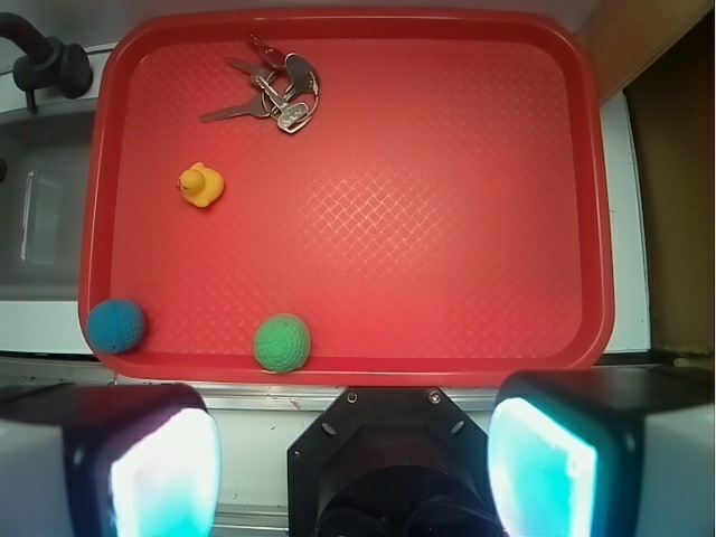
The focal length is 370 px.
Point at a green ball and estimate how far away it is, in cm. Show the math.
Position in the image: (282, 341)
Edge pixels: (282, 314), (282, 371)
Span in pixels = 371 - 314 = 57 px
Actual span ≈ 3.9 cm
Distance = focal length × actual span / span in pixels = 370 × 3.9 / 57 = 25.3 cm
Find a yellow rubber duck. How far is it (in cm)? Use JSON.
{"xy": [201, 186], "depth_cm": 28.4}
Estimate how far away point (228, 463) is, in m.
0.28
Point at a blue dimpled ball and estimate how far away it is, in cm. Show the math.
Position in the image: (115, 324)
Edge pixels: (86, 326), (144, 326)
Span in pixels = 144 - 86 = 58 px
Actual span ≈ 4.0 cm
Distance = focal length × actual span / span in pixels = 370 × 4.0 / 58 = 25.5 cm
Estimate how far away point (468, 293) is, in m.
0.28
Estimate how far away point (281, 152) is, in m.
0.30
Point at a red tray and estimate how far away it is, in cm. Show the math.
Position in the image: (600, 224)
Edge pixels: (86, 195), (606, 200)
Span in pixels = √((606 - 86)² + (200 - 195)²) = 520 px
Actual span ≈ 41.5 cm
Distance = focal length × actual span / span in pixels = 370 × 41.5 / 520 = 29.5 cm
